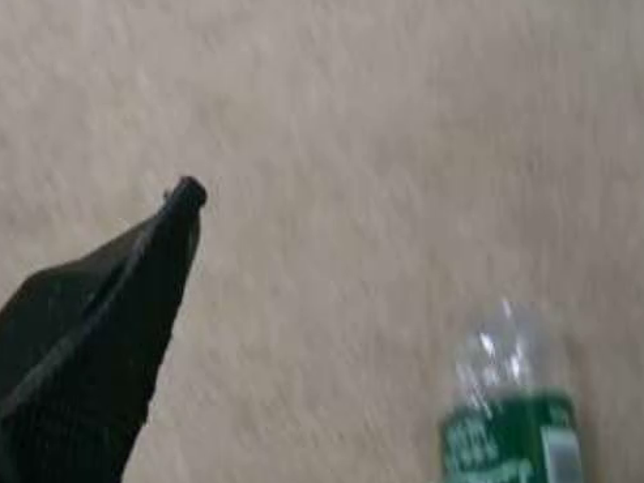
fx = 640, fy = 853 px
From this vantage point, how far off is pixel [610, 0]?
Answer: 35.6 centimeters
What distance separates pixel [237, 351] from the camera?
Answer: 32.7 centimeters
how far is pixel [516, 52] from pixel [610, 0] in real life
Answer: 6.3 centimeters
Please tell me the depth of pixel [440, 242] as seen from the camera.
Answer: 32.1 centimeters
I want to know how far pixel [218, 453] is from the camera.
Answer: 30.7 centimeters
From where this photo was taken, how far away is pixel [516, 52]?
Answer: 35.8 centimeters
Camera distance of pixel [4, 265]?
Answer: 39.0 centimeters
How far away from the viewer does pixel [473, 299] sit?
Answer: 30.4 centimeters
